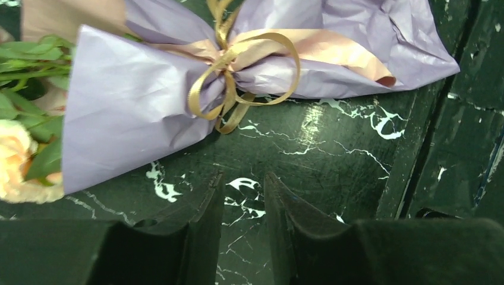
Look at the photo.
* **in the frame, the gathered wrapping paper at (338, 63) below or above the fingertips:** above
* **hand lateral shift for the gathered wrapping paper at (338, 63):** 3in to the right
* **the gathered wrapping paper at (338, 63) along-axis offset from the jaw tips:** 4in
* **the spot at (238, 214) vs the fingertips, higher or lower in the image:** lower
